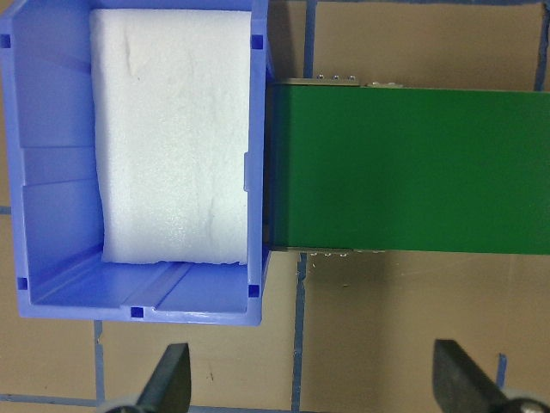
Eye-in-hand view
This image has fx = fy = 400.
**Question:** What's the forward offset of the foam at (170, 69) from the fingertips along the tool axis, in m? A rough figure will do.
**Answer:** ~0.25 meters.

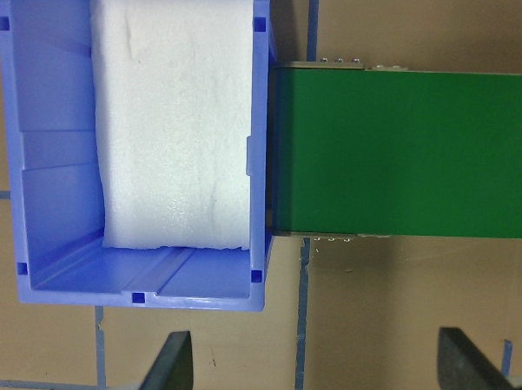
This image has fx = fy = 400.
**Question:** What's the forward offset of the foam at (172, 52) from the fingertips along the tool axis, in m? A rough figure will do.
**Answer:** ~0.25 meters.

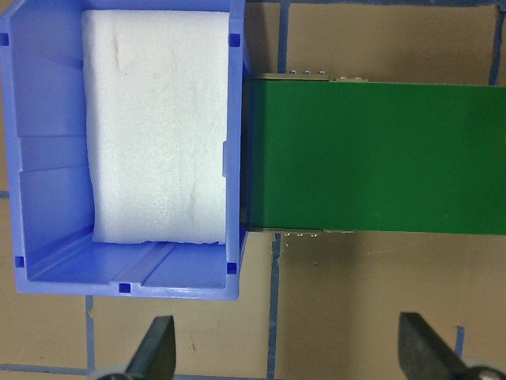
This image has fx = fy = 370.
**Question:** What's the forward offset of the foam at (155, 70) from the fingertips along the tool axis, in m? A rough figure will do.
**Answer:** ~0.25 meters.

